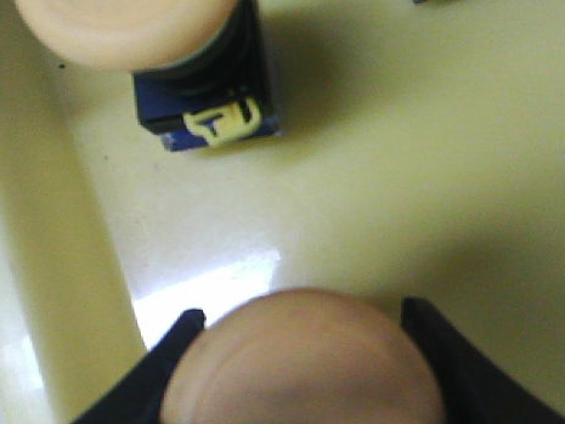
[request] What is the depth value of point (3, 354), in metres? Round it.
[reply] 0.13m.
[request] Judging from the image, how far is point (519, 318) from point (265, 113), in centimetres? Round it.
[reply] 8cm.
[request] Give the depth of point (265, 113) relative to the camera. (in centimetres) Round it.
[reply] 13cm.
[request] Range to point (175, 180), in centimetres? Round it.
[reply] 16cm.
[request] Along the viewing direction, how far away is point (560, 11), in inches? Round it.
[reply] 6in.
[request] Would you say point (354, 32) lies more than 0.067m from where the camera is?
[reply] Yes.
